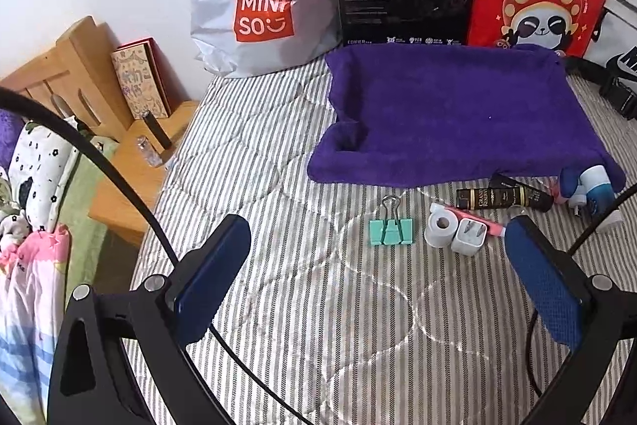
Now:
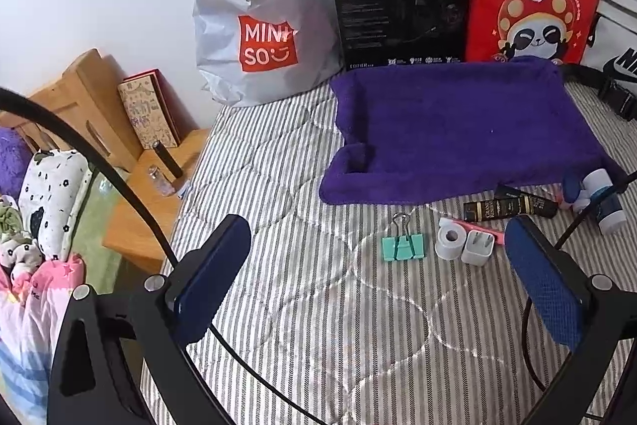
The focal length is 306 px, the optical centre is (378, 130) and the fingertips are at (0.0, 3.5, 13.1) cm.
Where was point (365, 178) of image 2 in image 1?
[356, 158]
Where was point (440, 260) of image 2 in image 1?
[429, 247]
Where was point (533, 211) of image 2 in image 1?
[528, 203]
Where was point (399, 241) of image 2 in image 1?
[387, 224]
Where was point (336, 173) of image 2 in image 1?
[326, 150]
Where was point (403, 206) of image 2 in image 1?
[393, 188]
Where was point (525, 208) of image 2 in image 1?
[520, 199]
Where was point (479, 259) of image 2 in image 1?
[469, 249]
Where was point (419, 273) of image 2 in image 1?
[406, 259]
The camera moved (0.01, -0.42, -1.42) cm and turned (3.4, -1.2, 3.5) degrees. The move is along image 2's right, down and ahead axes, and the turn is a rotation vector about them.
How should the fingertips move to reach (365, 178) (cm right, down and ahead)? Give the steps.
In image 1: (356, 158)
Lens distortion: small
With the camera's turn undone = (356, 158) rotated by (-3.4, 1.2, -3.5) degrees = (365, 177)
Disparity in y = 177 - 178 = -1 px, too small to triangulate
Depth by eye ≈ 32.7 cm
Right of the camera = (x - centre x) · depth / focal length = (365 - 378) · 32.7 / 306 = -1.4 cm
Down from the camera = (y - centre y) · depth / focal length = (178 - 130) · 32.7 / 306 = 5.1 cm
From the fingertips = (right, down, depth) - fingertips = (-1.4, 5.1, 32.7) - (0.0, 3.5, 13.1) = (-1.4, 1.6, 19.6) cm
Is that point where the fingertips would close? no
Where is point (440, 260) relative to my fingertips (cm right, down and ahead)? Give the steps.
In image 1: (429, 247)
Lens distortion: small
With the camera's turn undone = (429, 247) rotated by (-3.4, 1.2, -3.5) degrees = (445, 265)
Disparity in x = 445 - 440 = 5 px, too small to triangulate
Depth by eye ≈ 28.8 cm
Right of the camera ≈ 6.4 cm
Down from the camera ≈ 13.3 cm
From the fingertips = (right, down, depth) - fingertips = (6.4, 13.3, 28.8) - (0.0, 3.5, 13.1) = (6.4, 9.8, 15.7) cm
Is that point where the fingertips would close? no
